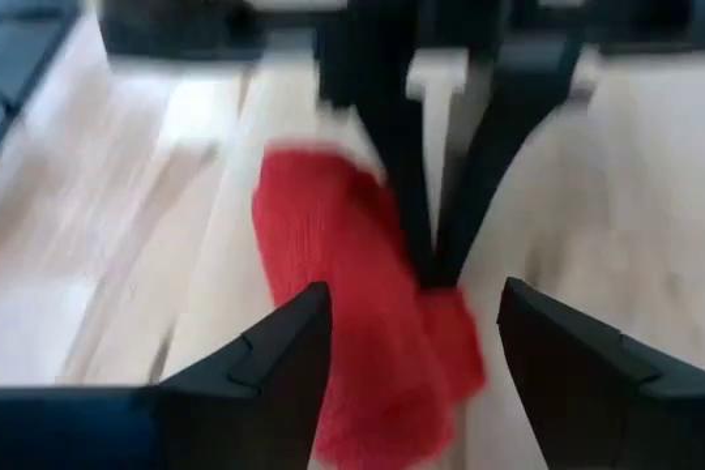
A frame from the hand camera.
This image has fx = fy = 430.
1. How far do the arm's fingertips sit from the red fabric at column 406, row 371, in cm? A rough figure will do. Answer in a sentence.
From the fingertips, the distance to the red fabric comes to 2 centimetres.
